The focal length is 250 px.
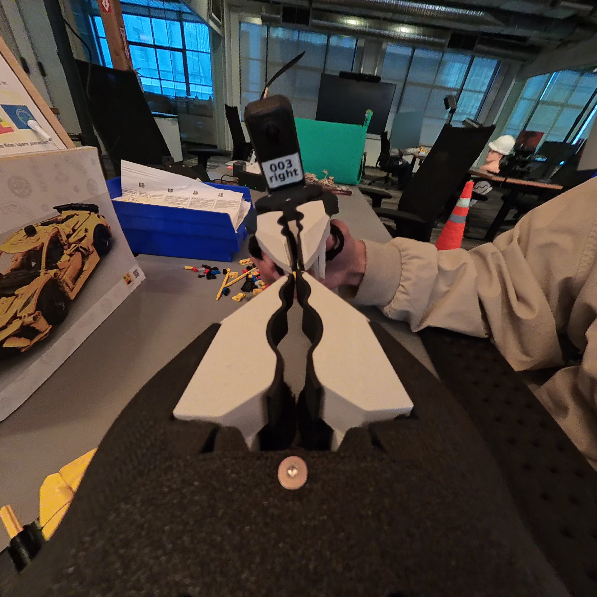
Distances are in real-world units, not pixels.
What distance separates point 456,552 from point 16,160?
38.0 cm

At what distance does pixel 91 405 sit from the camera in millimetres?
242

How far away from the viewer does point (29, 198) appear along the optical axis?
24.2 centimetres

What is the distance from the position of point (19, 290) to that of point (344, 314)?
30.6 cm

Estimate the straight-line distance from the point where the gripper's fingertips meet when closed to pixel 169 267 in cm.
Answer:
39.1

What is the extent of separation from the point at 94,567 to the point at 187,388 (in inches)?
1.40

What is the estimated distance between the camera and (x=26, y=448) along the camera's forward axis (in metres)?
0.21

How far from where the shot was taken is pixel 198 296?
40.2cm

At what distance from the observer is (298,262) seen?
0.17m

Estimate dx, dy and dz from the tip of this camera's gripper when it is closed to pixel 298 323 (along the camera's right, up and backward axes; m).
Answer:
(0.001, -0.052, -0.221)

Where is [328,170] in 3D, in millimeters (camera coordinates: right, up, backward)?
(154, 661, -1297)

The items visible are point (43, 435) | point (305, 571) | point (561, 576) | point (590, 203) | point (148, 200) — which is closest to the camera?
point (305, 571)

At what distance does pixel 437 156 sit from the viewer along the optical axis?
1.23 metres

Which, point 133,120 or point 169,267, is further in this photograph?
point 133,120

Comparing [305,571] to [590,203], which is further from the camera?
[590,203]

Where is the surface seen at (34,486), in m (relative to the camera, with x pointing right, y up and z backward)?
(-0.198, -0.141, -0.189)

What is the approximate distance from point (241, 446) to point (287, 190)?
0.879ft

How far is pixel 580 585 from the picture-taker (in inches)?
6.35

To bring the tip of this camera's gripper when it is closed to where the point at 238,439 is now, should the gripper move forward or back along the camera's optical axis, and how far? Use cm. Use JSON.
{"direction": "back", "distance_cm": 9.5}

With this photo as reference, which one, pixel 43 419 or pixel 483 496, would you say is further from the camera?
pixel 43 419

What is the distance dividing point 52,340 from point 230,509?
0.33m

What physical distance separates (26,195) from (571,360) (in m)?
0.65

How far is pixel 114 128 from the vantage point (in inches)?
42.20

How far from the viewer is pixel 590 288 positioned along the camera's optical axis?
27.9 centimetres

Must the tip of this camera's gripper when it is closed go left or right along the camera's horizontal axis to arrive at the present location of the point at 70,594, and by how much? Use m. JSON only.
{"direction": "left", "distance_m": 0.033}

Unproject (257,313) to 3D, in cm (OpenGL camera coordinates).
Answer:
(-1.6, -0.6, -10.0)

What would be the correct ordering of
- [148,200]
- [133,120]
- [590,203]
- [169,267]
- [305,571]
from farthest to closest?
[133,120] → [148,200] → [169,267] → [590,203] → [305,571]
